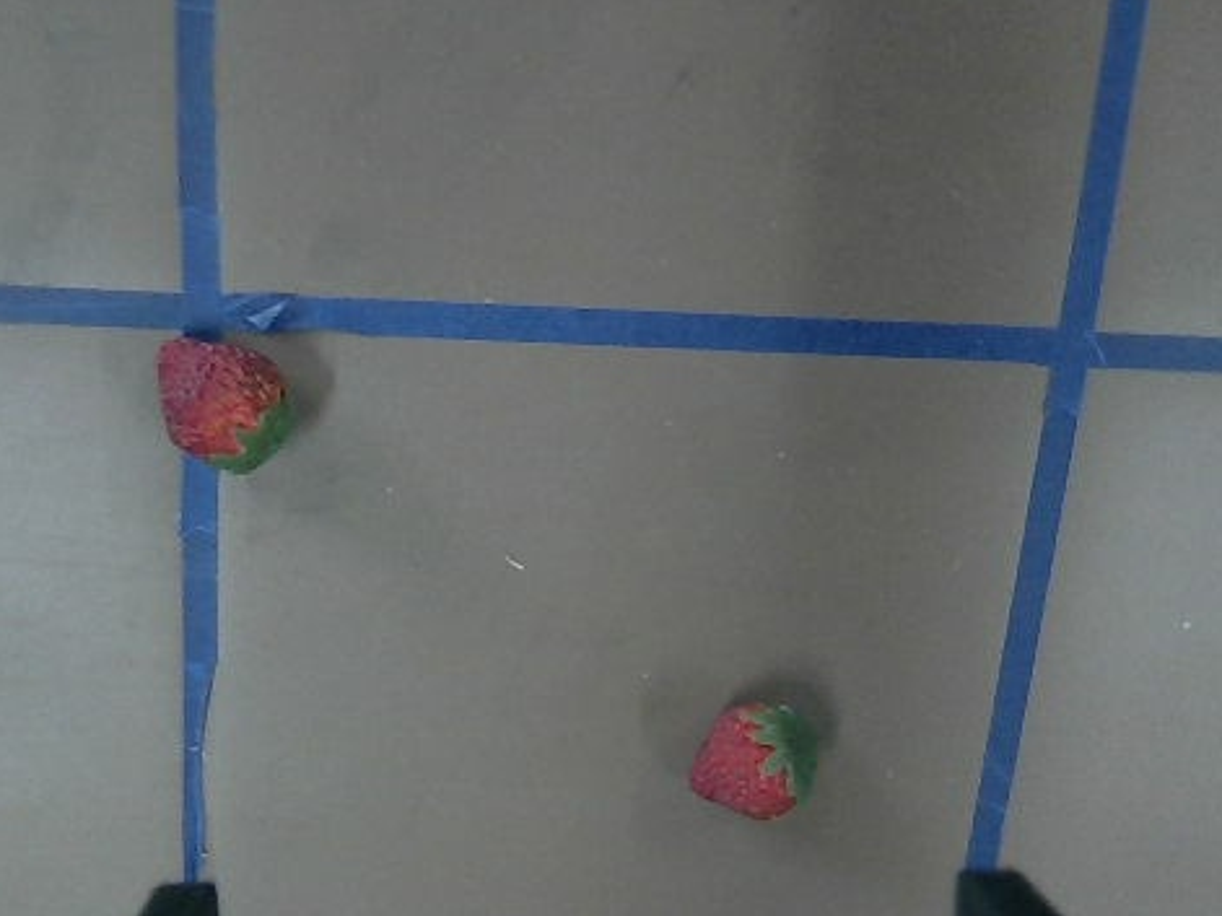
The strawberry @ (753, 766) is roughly 0.03 m across.
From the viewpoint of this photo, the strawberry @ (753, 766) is 0.33 m away.
